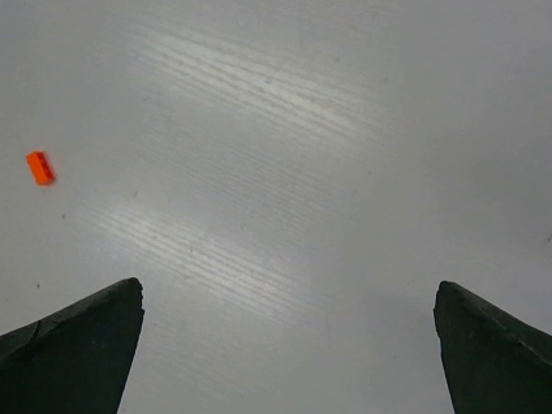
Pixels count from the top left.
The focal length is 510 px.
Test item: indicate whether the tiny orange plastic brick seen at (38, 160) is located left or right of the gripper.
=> left
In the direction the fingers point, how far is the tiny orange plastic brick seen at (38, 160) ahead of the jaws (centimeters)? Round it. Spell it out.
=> nineteen centimetres
